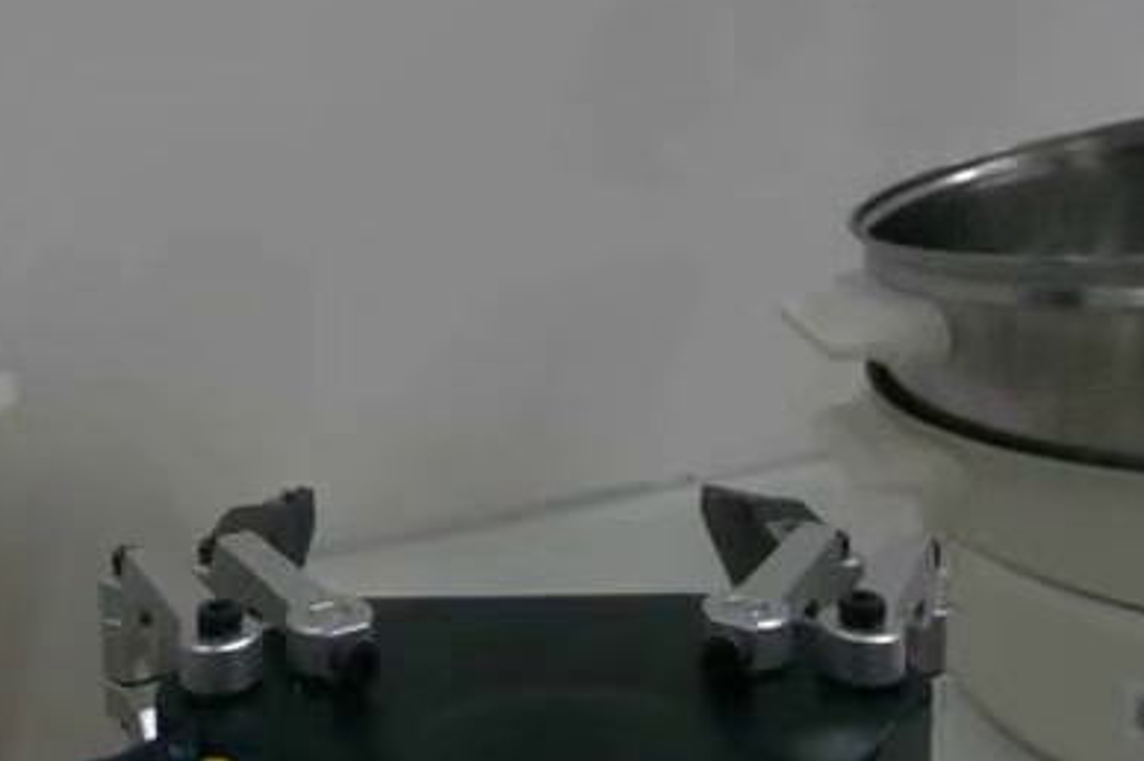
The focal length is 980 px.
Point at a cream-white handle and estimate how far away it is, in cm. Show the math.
Pixel: (859, 322)
Edge pixels: (785, 318), (944, 318)
Apparent size = 944 - 785 = 159 px
True size ≈ 6.4 cm
Distance from the camera = focal length × true size / apparent size = 980 × 6.4 / 159 = 39.4 cm
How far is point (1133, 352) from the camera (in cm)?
31.2
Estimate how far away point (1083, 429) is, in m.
0.329
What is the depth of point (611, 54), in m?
0.689
